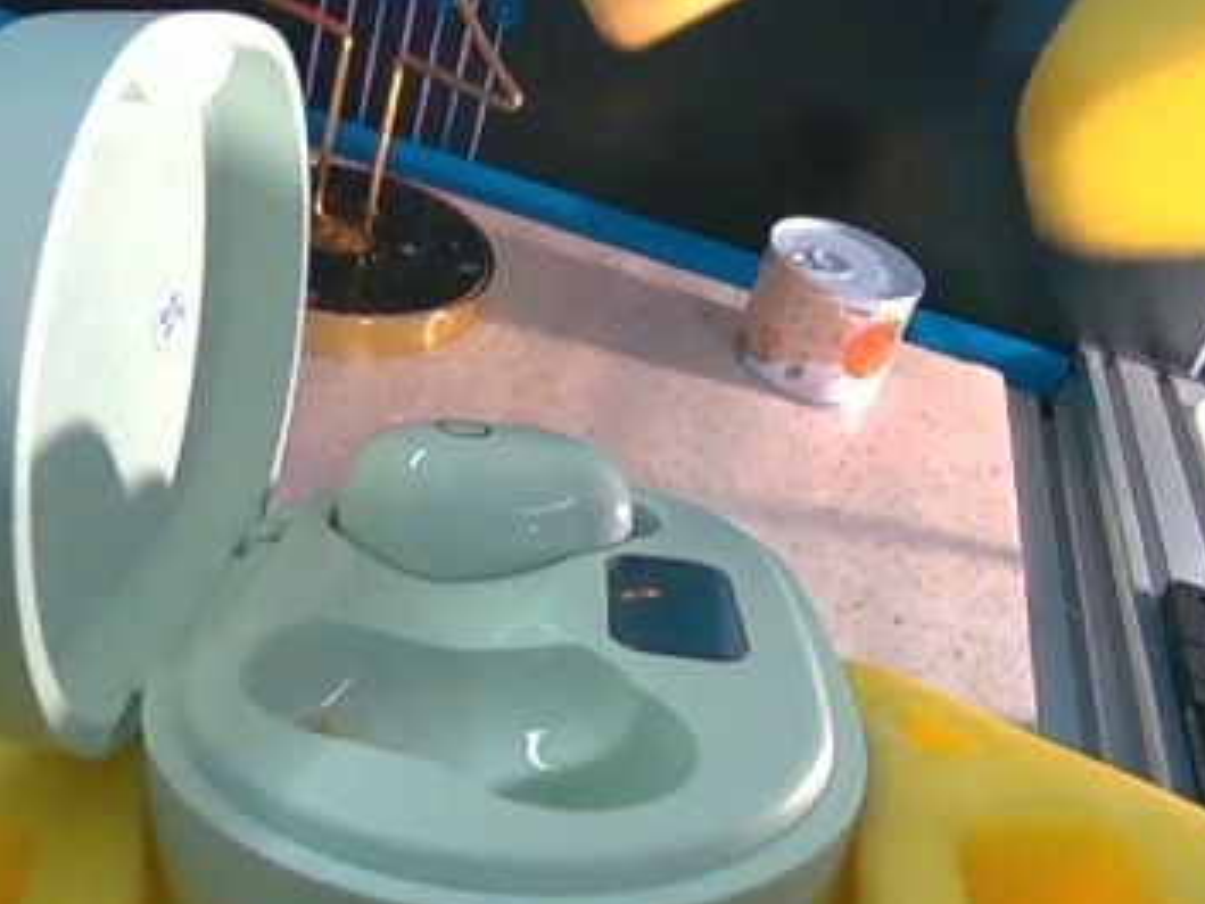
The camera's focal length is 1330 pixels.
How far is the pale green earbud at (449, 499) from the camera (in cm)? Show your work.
Actual size ≈ 2.0 cm
Opposite edges: (346, 489), (631, 519)
Size in the image = √((631 - 346)² + (519 - 489)²) = 287 px
Depth = focal length · actual size / size in the image = 1330 · 2.0 / 287 = 9.3 cm
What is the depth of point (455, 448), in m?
0.095
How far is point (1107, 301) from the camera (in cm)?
73.6
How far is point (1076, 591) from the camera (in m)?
0.576
